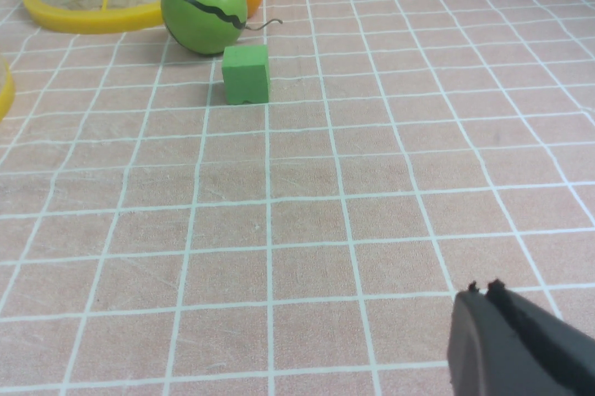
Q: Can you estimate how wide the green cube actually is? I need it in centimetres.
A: 3.5 centimetres
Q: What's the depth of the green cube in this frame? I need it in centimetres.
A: 38.8 centimetres
